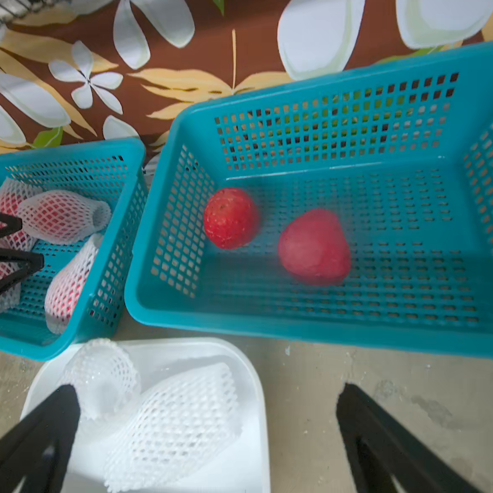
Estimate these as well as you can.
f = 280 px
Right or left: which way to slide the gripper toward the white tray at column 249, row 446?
Right
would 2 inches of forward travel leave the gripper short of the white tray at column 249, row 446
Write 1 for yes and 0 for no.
1
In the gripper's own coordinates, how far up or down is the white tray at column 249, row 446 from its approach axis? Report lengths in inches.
7.5 inches down
